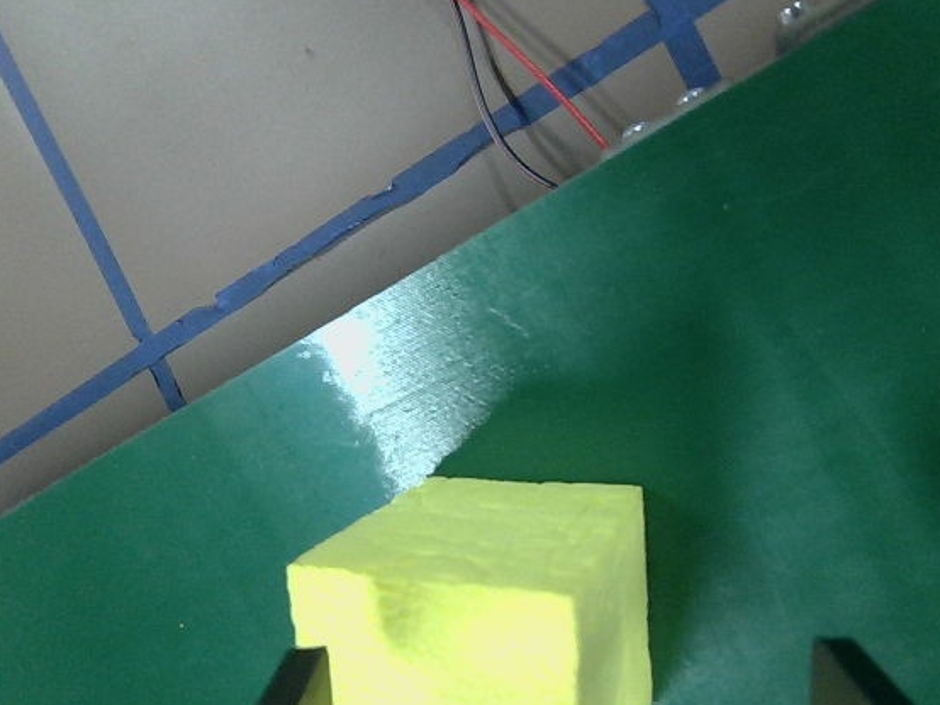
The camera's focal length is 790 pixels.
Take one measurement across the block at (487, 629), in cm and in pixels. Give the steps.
Actual span ≈ 8.0 cm
Endpoints: (294, 629), (647, 629)
Apparent span = 647 − 294 = 353 px
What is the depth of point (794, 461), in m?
0.175
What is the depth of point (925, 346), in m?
0.163
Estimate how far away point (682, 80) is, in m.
0.237
